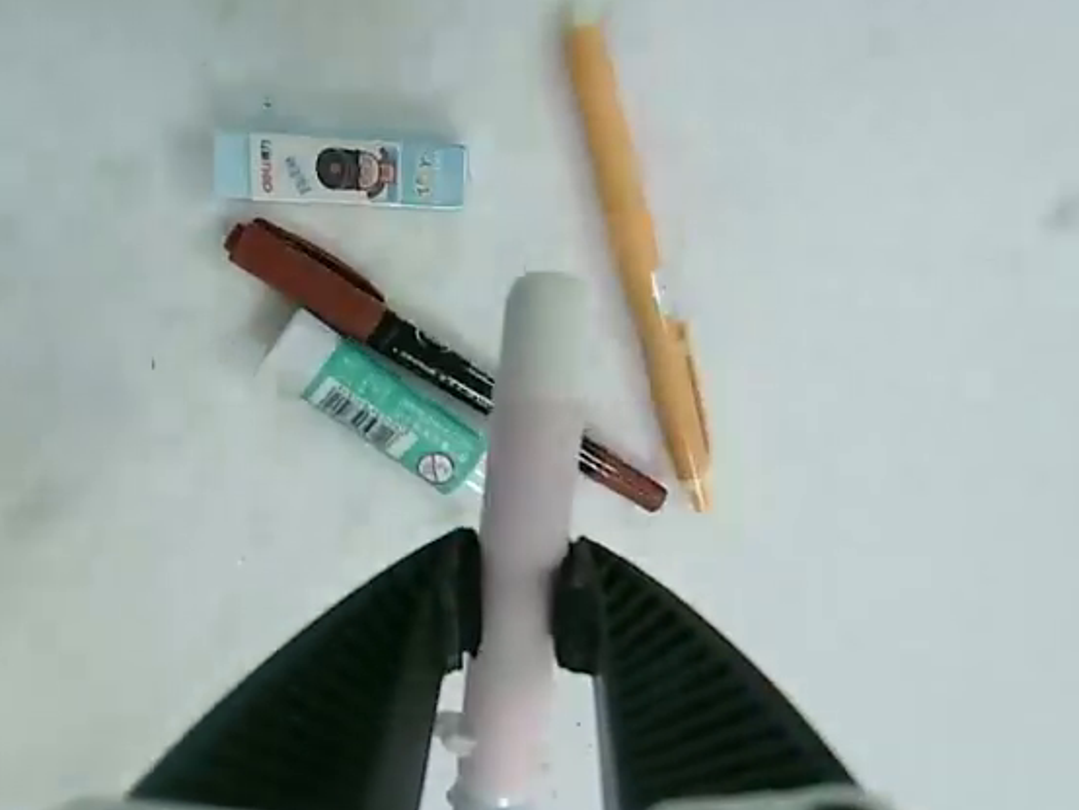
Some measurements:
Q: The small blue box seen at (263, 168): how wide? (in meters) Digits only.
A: 0.016
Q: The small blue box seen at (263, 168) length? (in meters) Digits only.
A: 0.062
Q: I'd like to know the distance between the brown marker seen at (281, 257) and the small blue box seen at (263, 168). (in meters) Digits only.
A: 0.023
